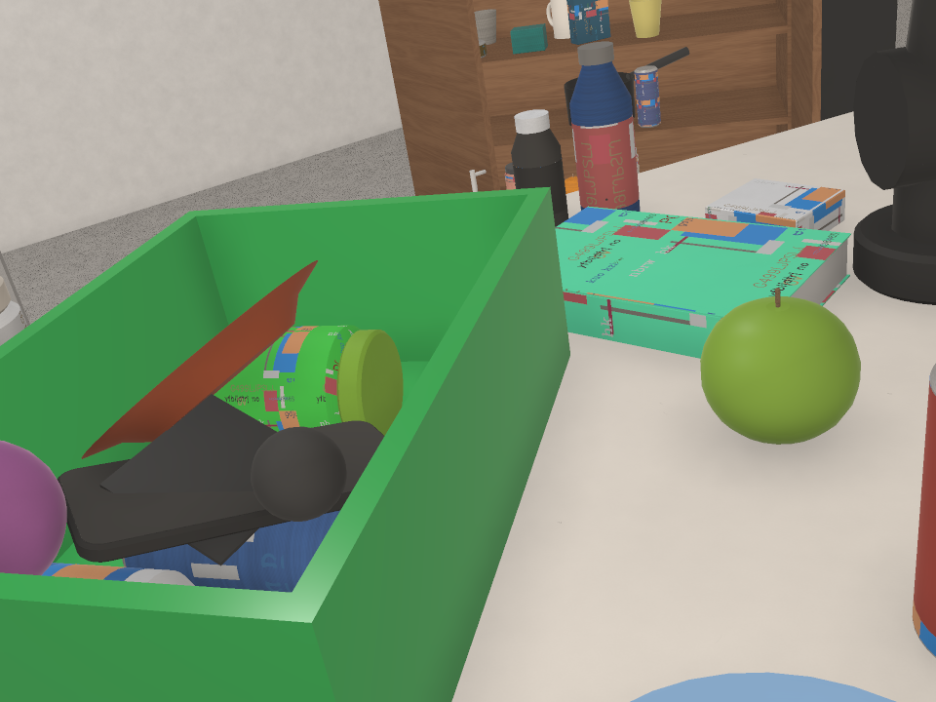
the box at [781, 205] camera depth = 76.3 cm
the spot at [652, 225] depth value = 75.0 cm
camera range to the plate at [209, 367] = 42.6 cm
sensor-to-bottle at [604, 133] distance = 81.6 cm
front-most of the spot at [242, 30], the spot at [872, 565] = the spot at [872, 565]
